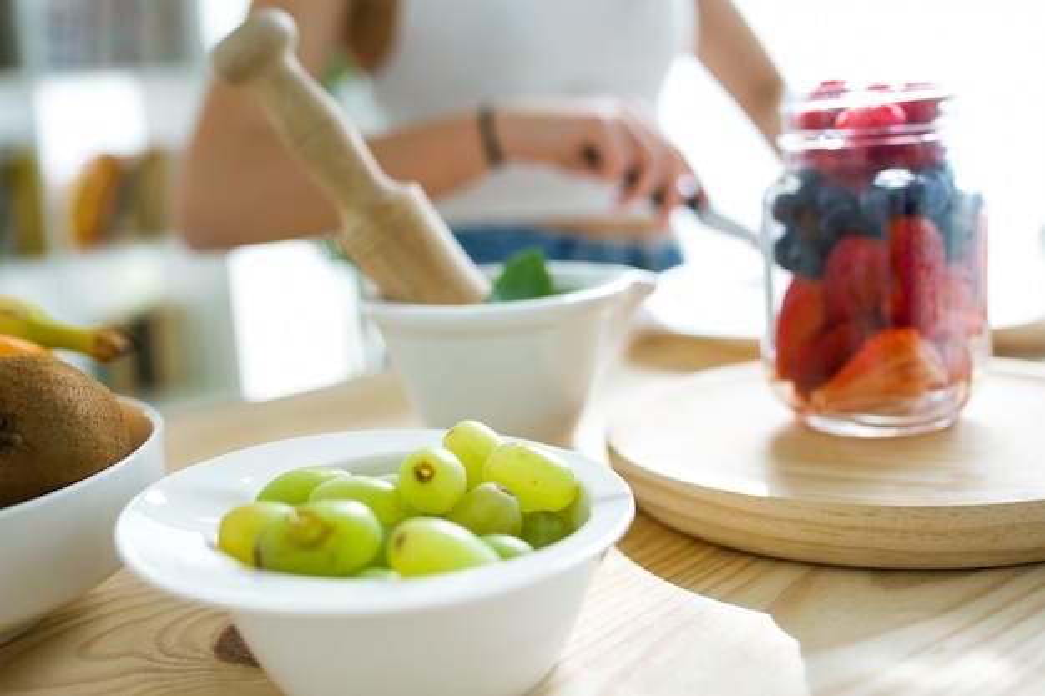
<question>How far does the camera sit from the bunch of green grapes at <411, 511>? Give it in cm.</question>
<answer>51.4</answer>
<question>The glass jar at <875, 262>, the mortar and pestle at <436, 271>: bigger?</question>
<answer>mortar and pestle</answer>
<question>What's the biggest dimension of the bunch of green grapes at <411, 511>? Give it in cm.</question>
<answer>11.1</answer>
